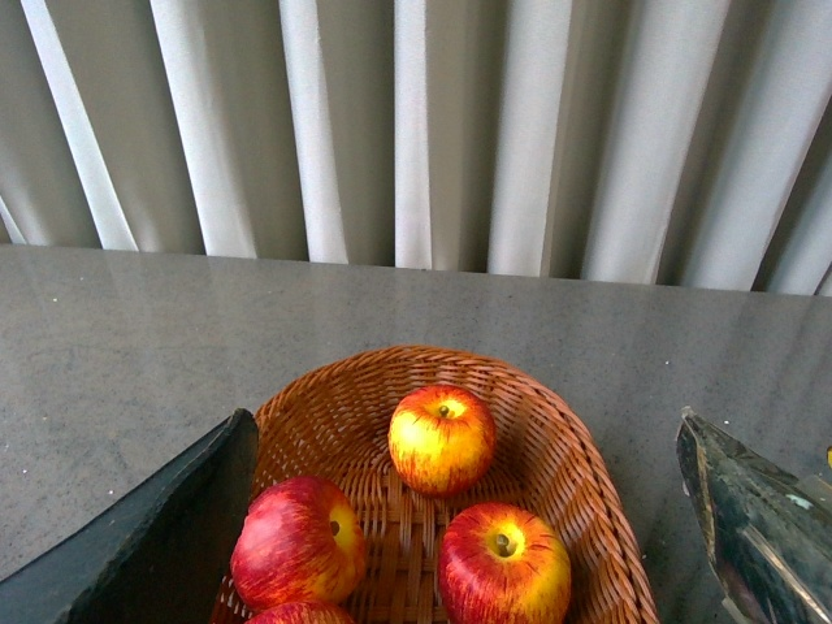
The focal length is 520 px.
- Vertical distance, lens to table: 31.4 centimeters
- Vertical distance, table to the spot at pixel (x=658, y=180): 13.5 centimeters
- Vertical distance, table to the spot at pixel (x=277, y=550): 8.6 centimeters
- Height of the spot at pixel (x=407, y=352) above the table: 6.9 centimeters
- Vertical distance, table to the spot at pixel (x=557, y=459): 5.3 centimeters
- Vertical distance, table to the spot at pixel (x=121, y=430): 0.0 centimeters
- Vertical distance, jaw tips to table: 24.3 centimeters
